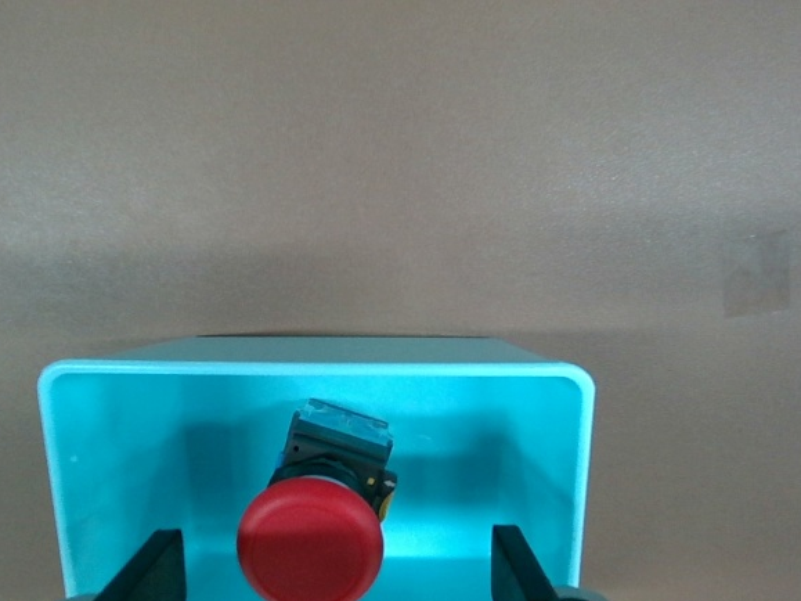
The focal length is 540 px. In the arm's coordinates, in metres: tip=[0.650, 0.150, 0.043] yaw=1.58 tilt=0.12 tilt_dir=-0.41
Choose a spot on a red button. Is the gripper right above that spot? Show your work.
Red button: at (311, 543)
Where the gripper would land: (340, 541)
Gap right in the picture ≈ -0.004 m
Gap up in the picture ≈ 0.016 m
Picture right, in the arm's axes = (cos(yaw), sin(yaw)) = (cos(1.58), sin(1.58)) = (-0.009, 1.000)
Picture up, in the arm's axes = (-sin(yaw), cos(yaw)) = (-1.000, -0.009)
Move = gap right * picture right + gap up * picture up = -0.004 * (-0.009, 1.000) + 0.016 * (-1.000, -0.009) = (-0.016, -0.004) m
Goal = tip + move = (0.650, 0.150) + (-0.016, -0.004) = (0.634, 0.146) m
Distance to move = sqrt((-0.016)^2 + (-0.004)^2) = 0.016 m
Lined up (within 0.02 m)? 0.016 < 0.02, so yes
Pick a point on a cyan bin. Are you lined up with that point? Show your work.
Cyan bin: at (79, 443)
Where the gripper would land: (340, 541)
Gap right in the picture ≈ -0.071 m
Gap up in the picture ≈ 0.037 m
Picture right, in the arm's axes = (cos(yaw), sin(yaw)) = (cos(1.58), sin(1.58)) = (-0.009, 1.000)
Picture up, in the arm's axes = (-sin(yaw), cos(yaw)) = (-1.000, -0.009)
Move = gap right * picture right + gap up * picture up = -0.071 * (-0.009, 1.000) + 0.037 * (-1.000, -0.009) = (-0.036, -0.071) m
Goal = tip + move = (0.650, 0.150) + (-0.036, -0.071) = (0.614, 0.079) m
Distance to move = sqrt((-0.036)^2 + (-0.071)^2) = 0.080 m
Lined up (within 0.02 m)? 0.080 >= 0.02, so no
